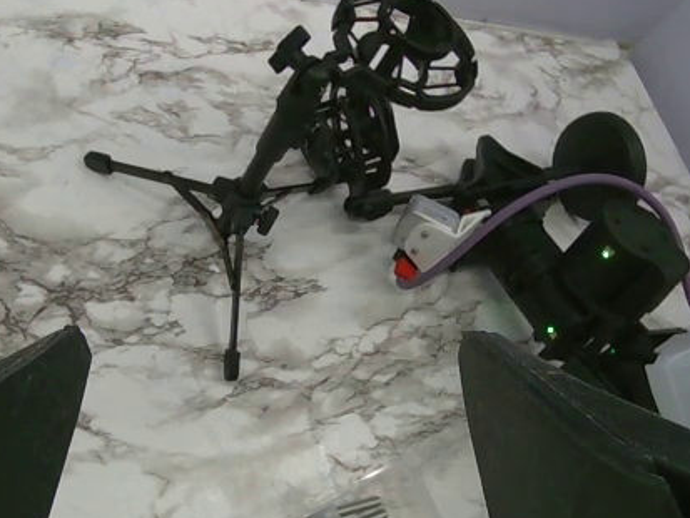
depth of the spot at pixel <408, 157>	63.7 centimeters.
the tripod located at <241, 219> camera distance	44.6 centimeters.
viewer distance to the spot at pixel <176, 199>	50.3 centimeters.
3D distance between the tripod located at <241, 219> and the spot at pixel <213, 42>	23.3 centimeters.
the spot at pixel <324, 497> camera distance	44.8 centimeters.
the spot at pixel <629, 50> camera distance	94.5 centimeters.
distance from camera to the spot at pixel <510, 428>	11.8 centimeters.
